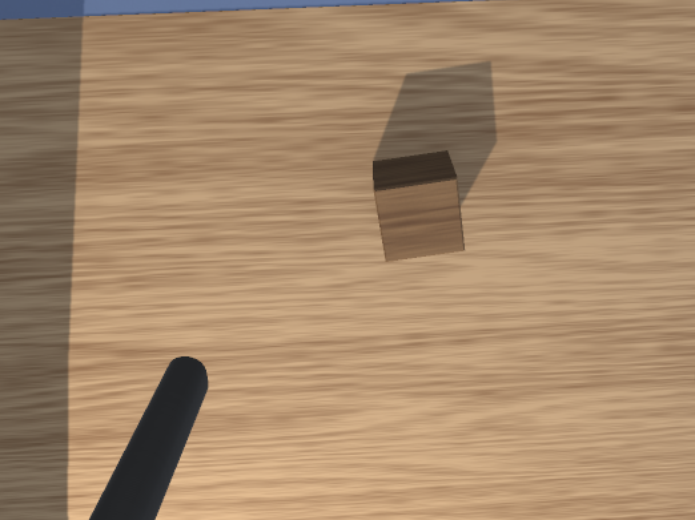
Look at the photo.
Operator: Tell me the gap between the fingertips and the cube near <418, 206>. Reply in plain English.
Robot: Distance from the fingertips to the cube near <418, 206>: 8.8 centimetres.
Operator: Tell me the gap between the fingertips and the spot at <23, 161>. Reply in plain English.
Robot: Distance from the fingertips to the spot at <23, 161>: 18.8 centimetres.
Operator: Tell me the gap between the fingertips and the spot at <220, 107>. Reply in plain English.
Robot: Distance from the fingertips to the spot at <220, 107>: 14.0 centimetres.
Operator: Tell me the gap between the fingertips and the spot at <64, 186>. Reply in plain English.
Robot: Distance from the fingertips to the spot at <64, 186>: 17.8 centimetres.
